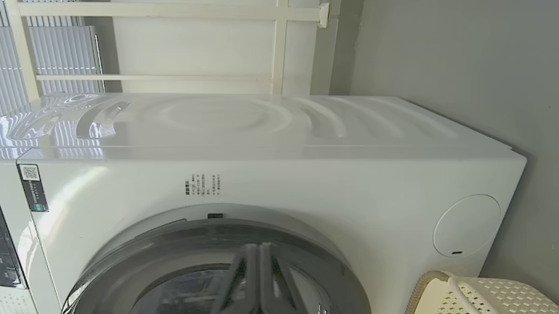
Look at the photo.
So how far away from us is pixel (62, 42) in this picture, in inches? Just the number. 38.2
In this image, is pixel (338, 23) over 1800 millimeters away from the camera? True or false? False.
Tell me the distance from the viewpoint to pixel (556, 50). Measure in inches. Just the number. 18.2
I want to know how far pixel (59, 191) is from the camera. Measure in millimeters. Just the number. 390
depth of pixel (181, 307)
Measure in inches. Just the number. 19.0
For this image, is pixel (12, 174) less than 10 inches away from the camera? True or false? False.
